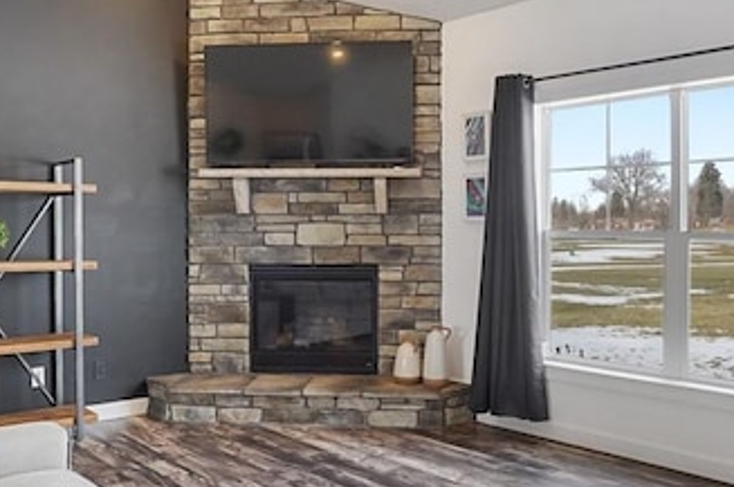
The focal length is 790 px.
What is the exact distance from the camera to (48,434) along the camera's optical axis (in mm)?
2661

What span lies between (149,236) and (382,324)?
1664mm

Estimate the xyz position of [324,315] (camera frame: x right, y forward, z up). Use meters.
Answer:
(-0.29, 5.42, -0.49)

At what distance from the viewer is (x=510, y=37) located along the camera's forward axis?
15.7ft

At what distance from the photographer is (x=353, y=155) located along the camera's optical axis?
509cm

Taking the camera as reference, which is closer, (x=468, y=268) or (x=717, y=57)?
(x=717, y=57)

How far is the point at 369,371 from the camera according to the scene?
5358mm

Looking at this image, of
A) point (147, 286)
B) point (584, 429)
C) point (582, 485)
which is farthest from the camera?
point (147, 286)

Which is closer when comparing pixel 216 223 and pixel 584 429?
pixel 584 429

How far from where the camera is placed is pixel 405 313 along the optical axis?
5289mm

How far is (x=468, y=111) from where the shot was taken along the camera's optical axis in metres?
5.03

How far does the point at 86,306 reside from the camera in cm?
502

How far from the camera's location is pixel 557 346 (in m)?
4.76

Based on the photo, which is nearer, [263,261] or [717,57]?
[717,57]

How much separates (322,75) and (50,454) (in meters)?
3.15

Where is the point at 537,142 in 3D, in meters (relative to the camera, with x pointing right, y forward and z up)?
(1.02, 4.75, 0.61)

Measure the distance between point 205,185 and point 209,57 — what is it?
0.86m

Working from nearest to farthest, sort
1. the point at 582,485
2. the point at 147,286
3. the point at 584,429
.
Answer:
the point at 582,485 → the point at 584,429 → the point at 147,286

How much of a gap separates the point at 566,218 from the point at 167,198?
263 centimetres

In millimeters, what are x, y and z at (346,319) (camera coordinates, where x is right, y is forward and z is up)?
(-138, 5405, -517)

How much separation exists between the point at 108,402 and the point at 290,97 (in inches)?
90.4

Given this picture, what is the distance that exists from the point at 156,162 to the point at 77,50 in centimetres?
86

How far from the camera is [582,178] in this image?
182 inches
